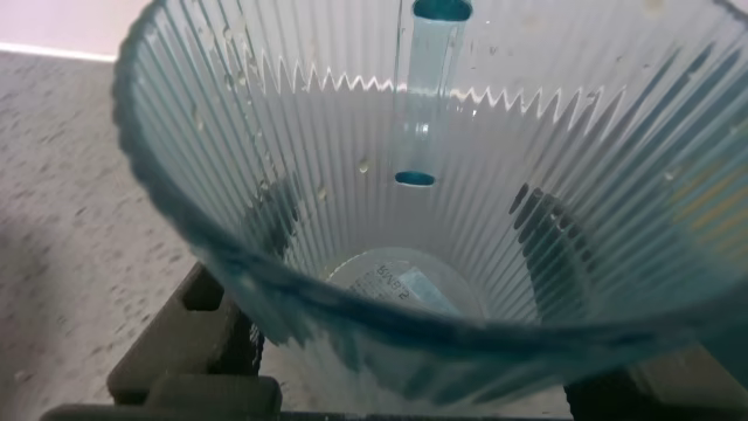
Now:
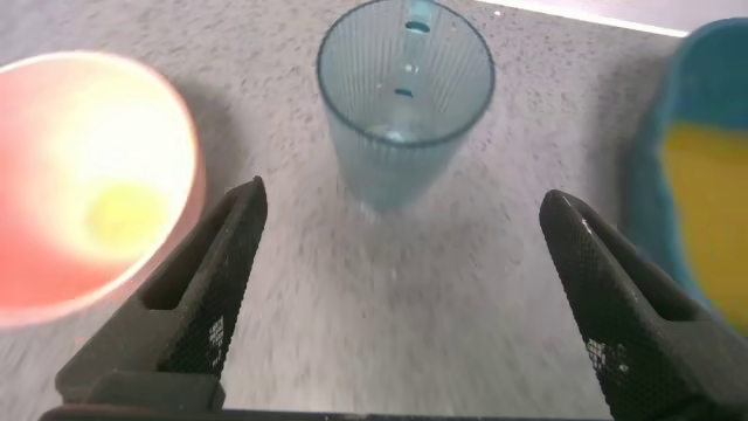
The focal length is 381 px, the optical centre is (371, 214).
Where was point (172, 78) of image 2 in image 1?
out of view
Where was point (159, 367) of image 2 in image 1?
on the gripper
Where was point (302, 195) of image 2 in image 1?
hidden
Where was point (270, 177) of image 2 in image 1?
[95, 362]
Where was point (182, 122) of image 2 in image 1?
out of view
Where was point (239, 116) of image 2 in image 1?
[61, 262]
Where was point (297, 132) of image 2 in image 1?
[154, 280]
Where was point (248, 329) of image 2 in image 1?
out of view
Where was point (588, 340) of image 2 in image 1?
on the gripper
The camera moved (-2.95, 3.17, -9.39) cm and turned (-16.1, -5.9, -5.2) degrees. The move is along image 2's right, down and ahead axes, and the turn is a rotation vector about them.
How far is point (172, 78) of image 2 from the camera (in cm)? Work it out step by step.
Same point in image 1: out of view, so can't triangulate
Depth by eye ~ 29.6 cm
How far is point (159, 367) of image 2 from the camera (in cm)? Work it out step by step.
Same point in image 1: it moves with the camera, so can't triangulate
Depth by eye ~ 6.6 cm
